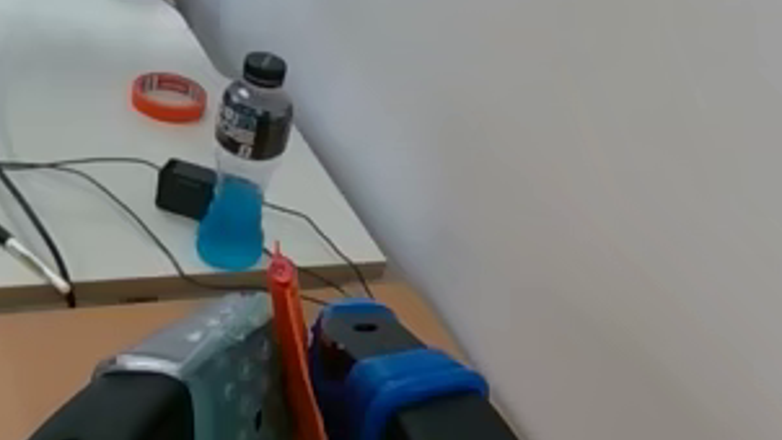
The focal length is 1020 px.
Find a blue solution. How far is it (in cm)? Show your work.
Location: (234, 226)
Endpoints: (230, 177), (230, 267)
Size in the image = 267 − 177 = 90 px
True size ≈ 9.3 cm
Distance = focal length × true size / size in the image = 1020 × 9.3 / 90 = 105.4 cm
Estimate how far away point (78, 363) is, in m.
0.89
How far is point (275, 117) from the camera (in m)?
0.94
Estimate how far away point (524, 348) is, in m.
0.96
